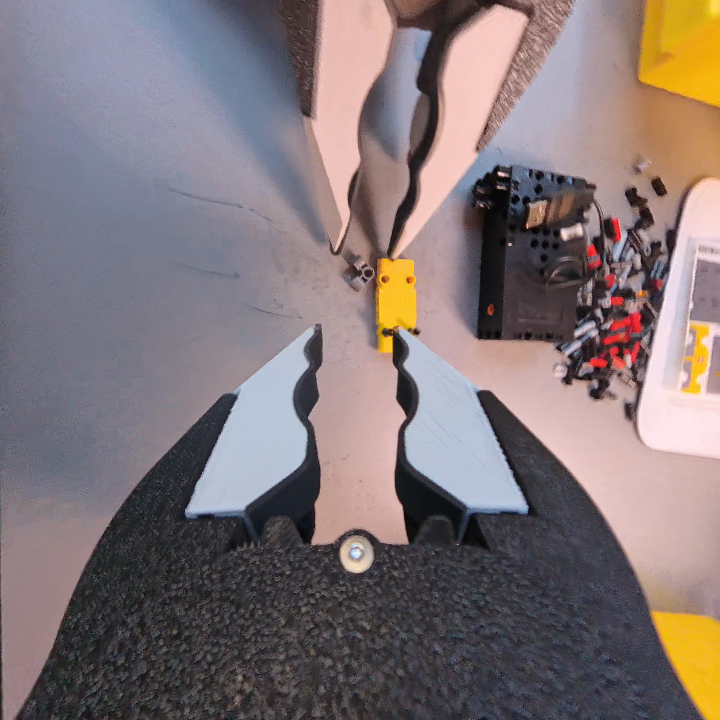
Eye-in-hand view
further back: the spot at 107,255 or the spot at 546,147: spot at 546,147
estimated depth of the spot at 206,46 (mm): 155
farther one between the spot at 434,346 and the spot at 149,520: spot at 434,346
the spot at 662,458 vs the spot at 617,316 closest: spot at 617,316
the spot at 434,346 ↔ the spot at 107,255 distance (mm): 189
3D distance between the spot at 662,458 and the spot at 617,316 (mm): 143
